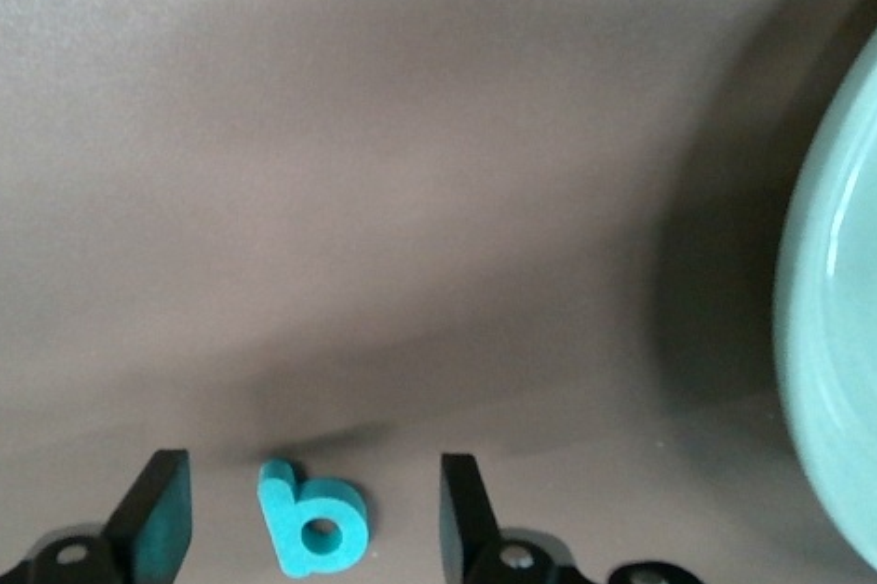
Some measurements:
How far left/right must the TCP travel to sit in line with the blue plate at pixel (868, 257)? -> Right 12.4 centimetres.
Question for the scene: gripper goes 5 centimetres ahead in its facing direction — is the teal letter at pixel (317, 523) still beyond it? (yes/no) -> No.
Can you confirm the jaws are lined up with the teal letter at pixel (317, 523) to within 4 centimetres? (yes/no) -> Yes.
